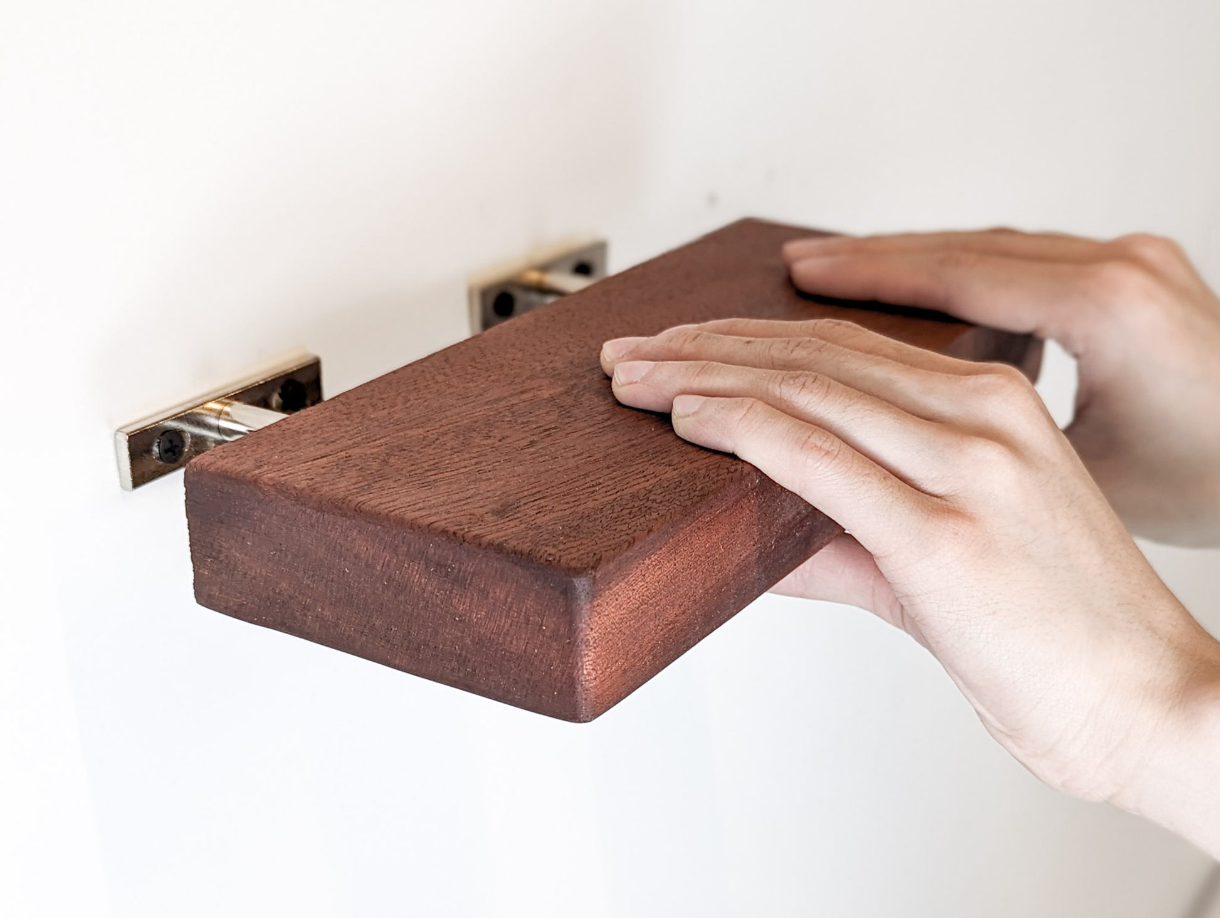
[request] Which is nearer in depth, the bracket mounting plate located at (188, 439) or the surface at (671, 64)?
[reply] The bracket mounting plate located at (188, 439)
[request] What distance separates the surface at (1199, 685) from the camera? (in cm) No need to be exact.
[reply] Around 49 cm
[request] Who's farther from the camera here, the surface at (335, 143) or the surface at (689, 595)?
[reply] The surface at (335, 143)
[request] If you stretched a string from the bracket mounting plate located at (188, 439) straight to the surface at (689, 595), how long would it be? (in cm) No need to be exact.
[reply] Around 13 cm
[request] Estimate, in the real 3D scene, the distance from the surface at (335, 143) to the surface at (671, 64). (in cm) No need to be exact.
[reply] Around 16 cm
